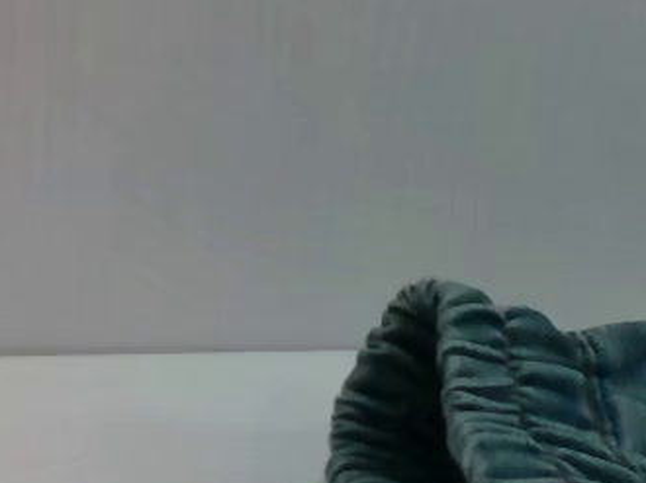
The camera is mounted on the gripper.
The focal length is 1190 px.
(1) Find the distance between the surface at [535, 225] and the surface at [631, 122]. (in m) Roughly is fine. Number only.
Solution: 0.05
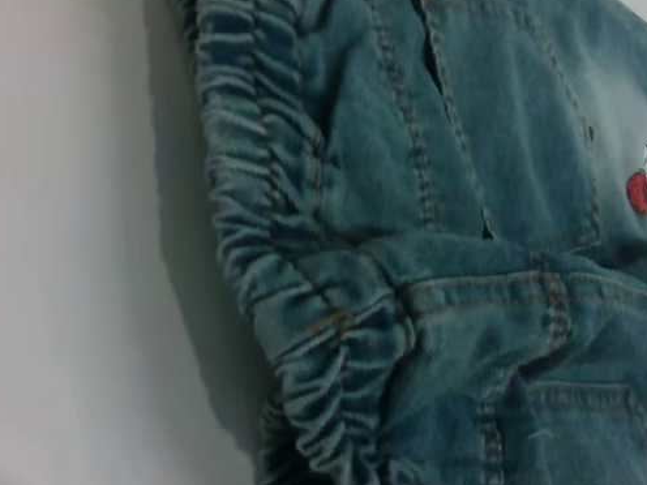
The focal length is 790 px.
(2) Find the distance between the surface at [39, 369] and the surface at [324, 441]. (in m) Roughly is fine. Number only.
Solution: 0.08
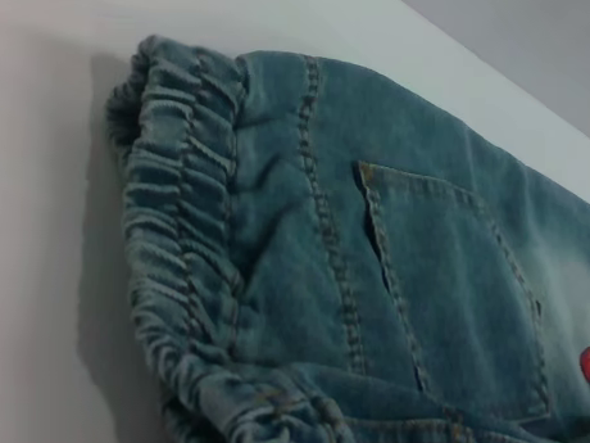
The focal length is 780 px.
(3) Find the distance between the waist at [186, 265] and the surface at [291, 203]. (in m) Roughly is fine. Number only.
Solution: 0.07
